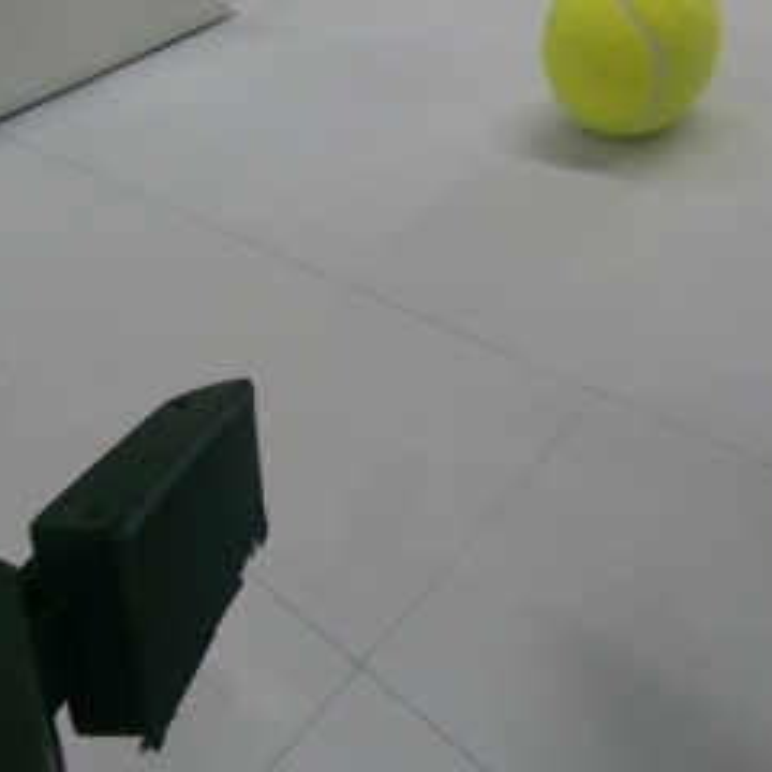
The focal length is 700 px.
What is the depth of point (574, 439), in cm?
18.0
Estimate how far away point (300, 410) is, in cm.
20.2
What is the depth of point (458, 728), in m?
0.134
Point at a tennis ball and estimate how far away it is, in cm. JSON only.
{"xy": [628, 49], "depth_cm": 24.3}
